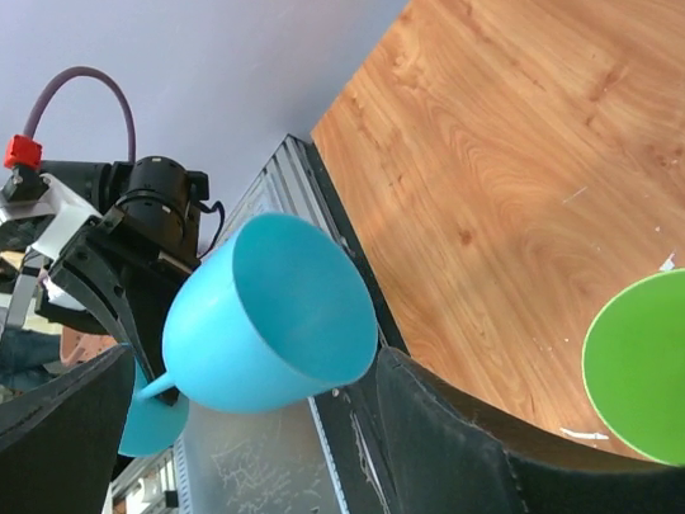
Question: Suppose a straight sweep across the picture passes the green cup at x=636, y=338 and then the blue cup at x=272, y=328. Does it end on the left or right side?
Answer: left

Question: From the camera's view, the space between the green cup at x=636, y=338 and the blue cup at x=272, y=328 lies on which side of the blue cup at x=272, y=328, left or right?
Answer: right

